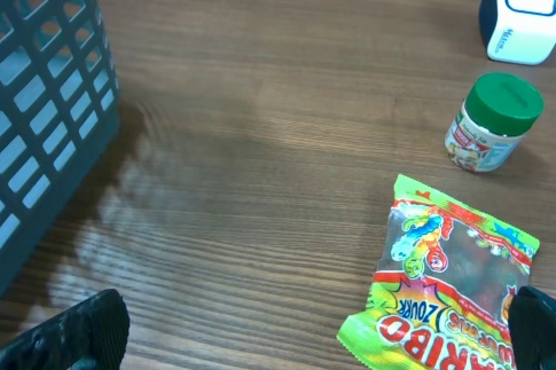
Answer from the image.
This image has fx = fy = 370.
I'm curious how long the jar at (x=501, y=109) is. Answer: close to 10 cm
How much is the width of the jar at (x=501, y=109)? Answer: 6 cm wide.
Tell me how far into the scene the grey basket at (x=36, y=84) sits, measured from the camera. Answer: Close to 25 cm.
